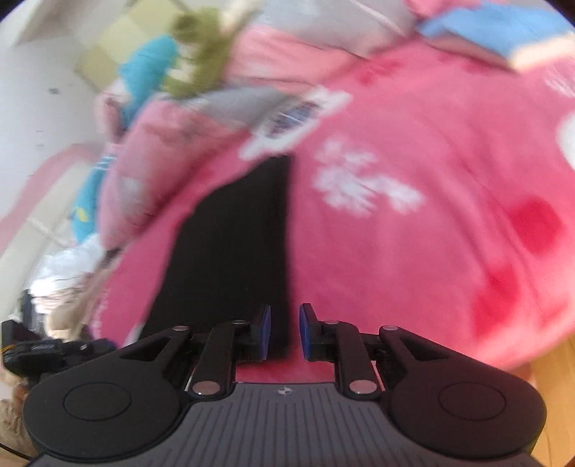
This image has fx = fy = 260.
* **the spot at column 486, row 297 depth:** 13.9 centimeters
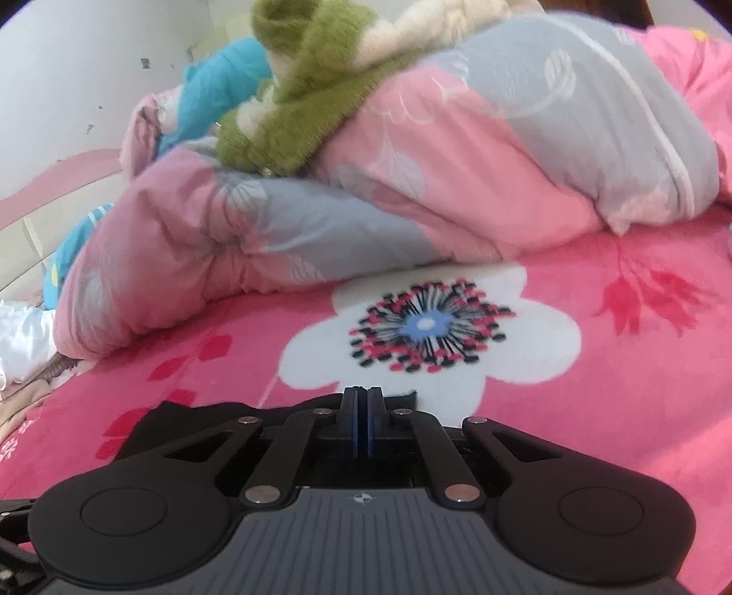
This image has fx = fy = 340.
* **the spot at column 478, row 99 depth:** 23.0 centimeters
